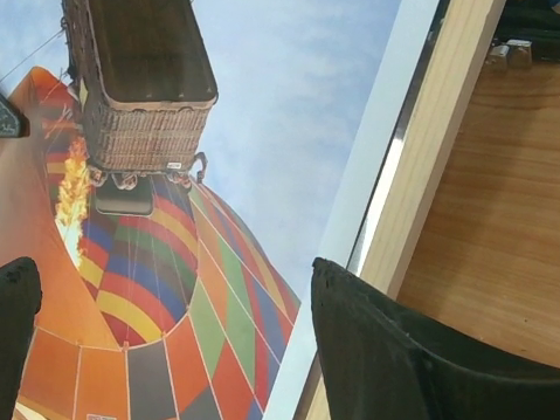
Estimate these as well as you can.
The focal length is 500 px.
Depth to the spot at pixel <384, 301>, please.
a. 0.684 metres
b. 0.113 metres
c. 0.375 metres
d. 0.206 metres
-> b.
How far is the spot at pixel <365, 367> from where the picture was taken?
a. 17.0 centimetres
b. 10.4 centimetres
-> b.
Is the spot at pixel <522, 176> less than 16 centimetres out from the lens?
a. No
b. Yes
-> a.
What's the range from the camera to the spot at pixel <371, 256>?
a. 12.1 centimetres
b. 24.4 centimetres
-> b.
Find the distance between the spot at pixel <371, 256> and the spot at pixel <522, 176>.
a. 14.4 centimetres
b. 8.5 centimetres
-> b.
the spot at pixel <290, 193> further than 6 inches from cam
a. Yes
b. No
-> a.
